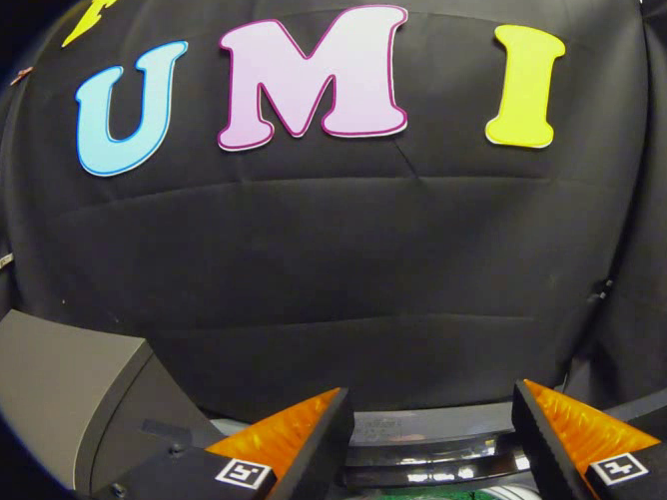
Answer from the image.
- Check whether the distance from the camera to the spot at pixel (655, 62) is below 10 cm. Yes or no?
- no
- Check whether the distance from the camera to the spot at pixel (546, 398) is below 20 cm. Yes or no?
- yes
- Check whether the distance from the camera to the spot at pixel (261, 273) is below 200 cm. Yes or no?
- yes
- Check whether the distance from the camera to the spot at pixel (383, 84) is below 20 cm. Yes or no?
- no
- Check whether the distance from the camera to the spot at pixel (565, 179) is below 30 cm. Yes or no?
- no
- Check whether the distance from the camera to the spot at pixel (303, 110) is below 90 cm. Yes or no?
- yes
